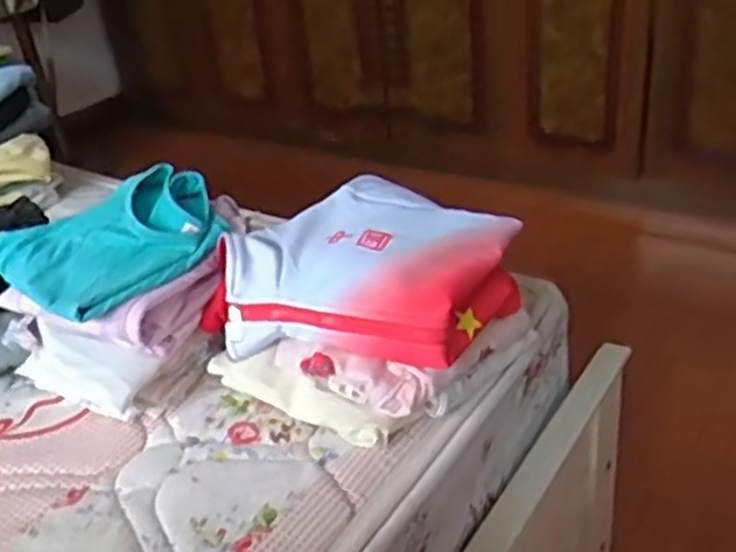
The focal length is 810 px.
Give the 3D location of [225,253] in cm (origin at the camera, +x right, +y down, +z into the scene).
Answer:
(-13.7, -2.1, 78.3)

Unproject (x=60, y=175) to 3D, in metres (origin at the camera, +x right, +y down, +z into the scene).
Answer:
(-0.499, -0.163, 1.313)

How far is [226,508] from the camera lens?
67.4 centimetres

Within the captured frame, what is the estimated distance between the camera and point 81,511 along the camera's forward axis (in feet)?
2.176

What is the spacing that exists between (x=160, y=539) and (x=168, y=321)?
0.669ft

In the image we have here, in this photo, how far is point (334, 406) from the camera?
0.733 meters

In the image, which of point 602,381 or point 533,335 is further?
point 602,381

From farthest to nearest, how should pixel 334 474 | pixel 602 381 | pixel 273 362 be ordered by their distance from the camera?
1. pixel 602 381
2. pixel 273 362
3. pixel 334 474

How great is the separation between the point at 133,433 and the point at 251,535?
0.189 m

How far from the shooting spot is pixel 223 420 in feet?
2.521

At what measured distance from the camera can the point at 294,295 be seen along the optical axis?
74.6 centimetres

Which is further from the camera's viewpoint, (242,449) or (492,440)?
(492,440)

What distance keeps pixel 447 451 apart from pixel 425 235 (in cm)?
21.2

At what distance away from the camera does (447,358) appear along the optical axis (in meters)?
0.704

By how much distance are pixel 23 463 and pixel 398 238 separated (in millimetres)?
401

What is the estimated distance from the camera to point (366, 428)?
721 mm

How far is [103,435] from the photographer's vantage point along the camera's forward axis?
751mm

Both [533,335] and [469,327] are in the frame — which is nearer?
[469,327]

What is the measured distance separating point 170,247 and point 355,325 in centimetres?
20.1

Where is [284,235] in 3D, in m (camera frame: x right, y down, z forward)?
(-0.084, -0.041, 0.813)

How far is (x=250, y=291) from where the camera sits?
76.5 centimetres

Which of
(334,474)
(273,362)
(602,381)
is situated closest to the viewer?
(334,474)

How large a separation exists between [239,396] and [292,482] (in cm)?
14.1
